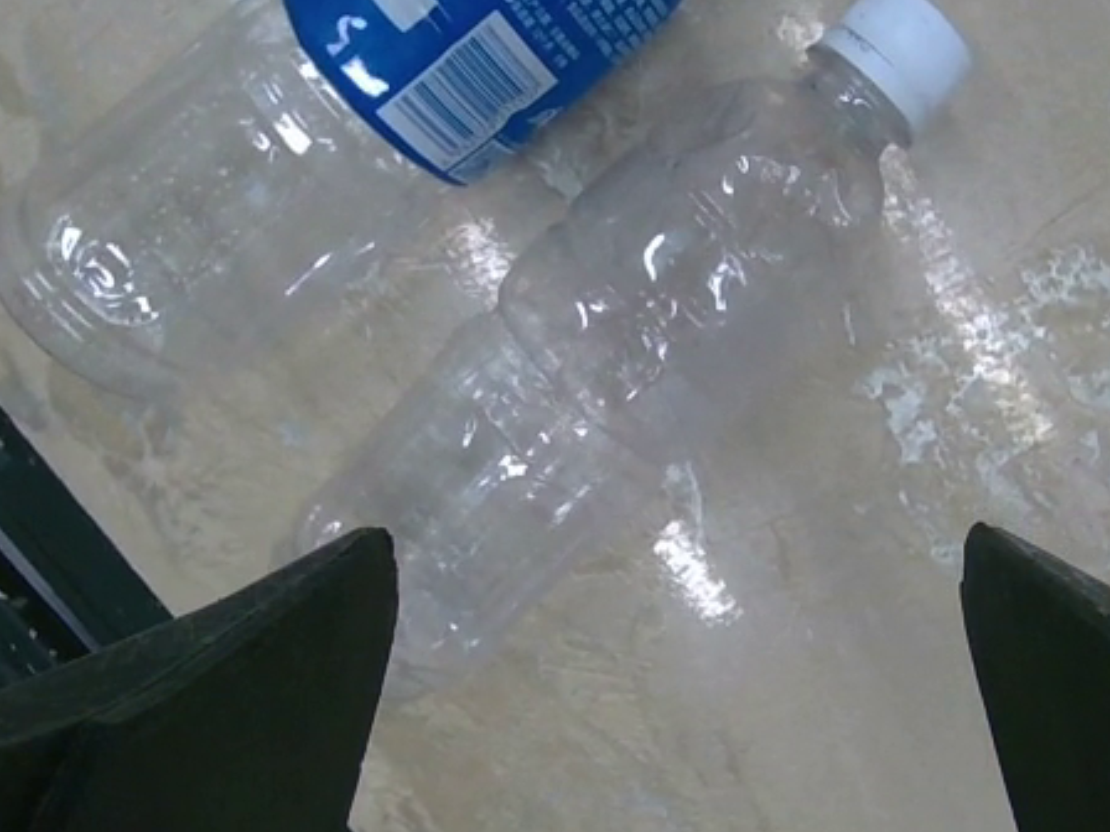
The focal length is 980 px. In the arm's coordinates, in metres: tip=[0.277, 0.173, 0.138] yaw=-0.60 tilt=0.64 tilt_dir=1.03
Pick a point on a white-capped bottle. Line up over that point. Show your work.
White-capped bottle: pixel (657, 310)
Spot straight below the gripper: (698, 405)
Offset right in the picture ~ -0.008 m
Offset up in the picture ~ 0.027 m
Picture right, in the arm's axes = (cos(yaw), sin(yaw)) = (cos(-0.60), sin(-0.60)) = (0.825, -0.565)
Picture up, in the arm's axes = (-sin(yaw), cos(yaw)) = (0.565, 0.825)
Move = offset right * picture right + offset up * picture up = -0.008 * (0.825, -0.565) + 0.027 * (0.565, 0.825) = (0.009, 0.027) m
Target = tip + move = (0.277, 0.173) + (0.009, 0.027) = (0.286, 0.200) m
Distance to move = sqrt(0.009**2 + 0.027**2) = 0.028 m
Lined up before moving (within 0.02 m)? 0.028 >= 0.02, so no
